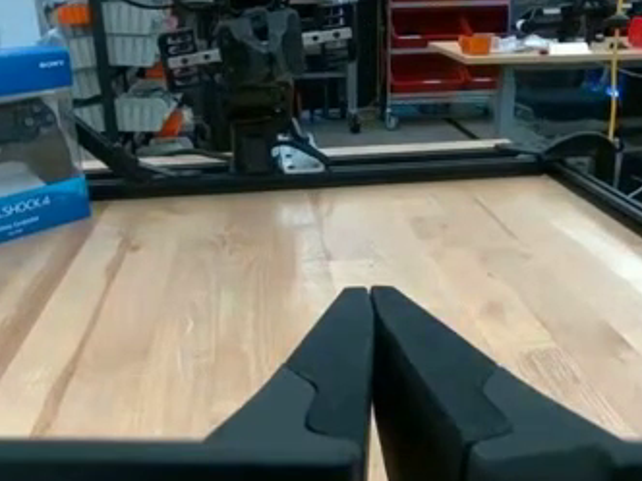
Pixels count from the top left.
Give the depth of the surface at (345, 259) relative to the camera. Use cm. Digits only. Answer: 55.9
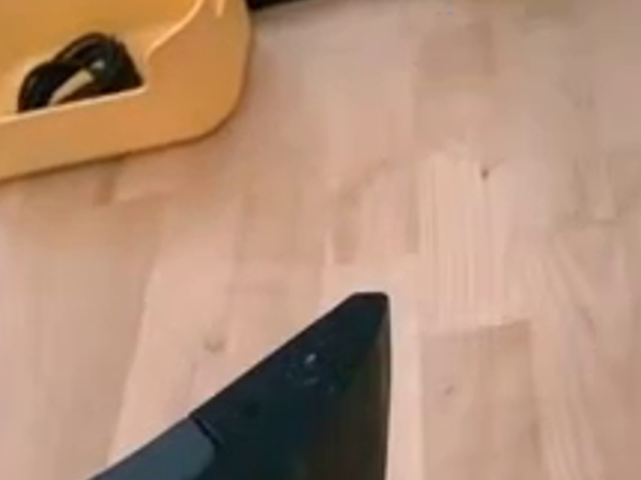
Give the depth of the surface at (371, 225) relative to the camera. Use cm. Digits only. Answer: 47.7
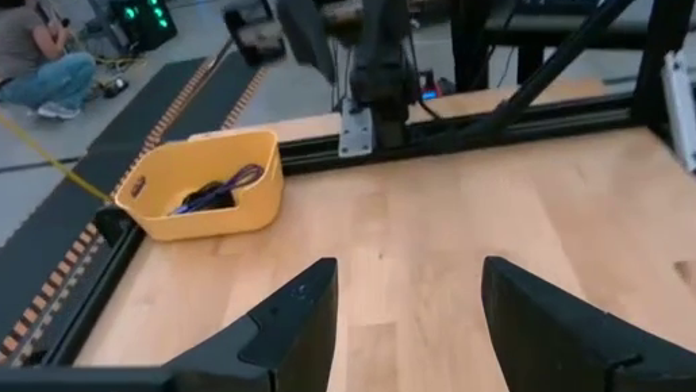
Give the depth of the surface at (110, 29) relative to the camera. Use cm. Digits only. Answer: 430.2
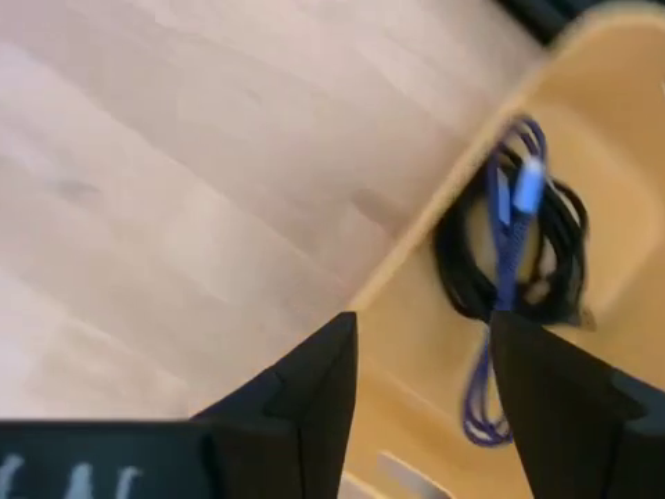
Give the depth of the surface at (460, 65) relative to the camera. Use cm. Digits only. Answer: 21.2
